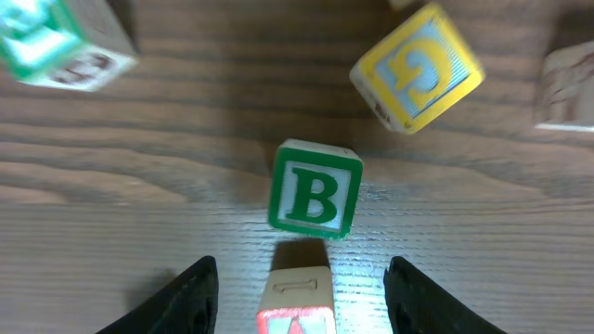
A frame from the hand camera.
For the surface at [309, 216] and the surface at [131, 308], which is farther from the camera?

The surface at [131, 308].

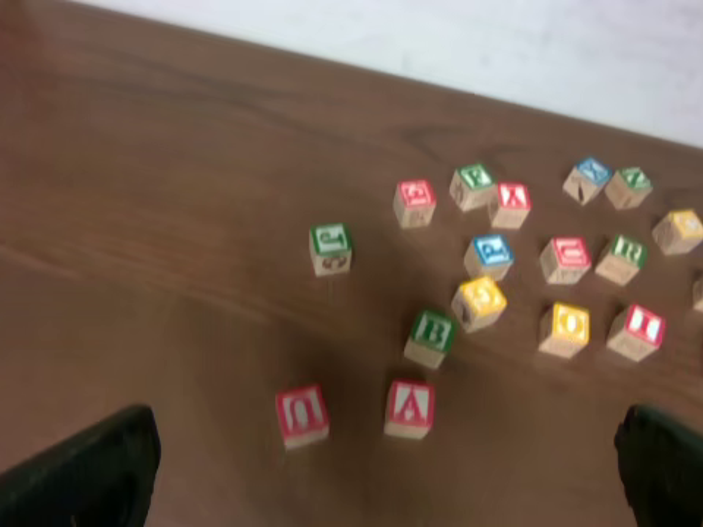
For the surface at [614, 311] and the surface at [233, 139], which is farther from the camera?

The surface at [233, 139].

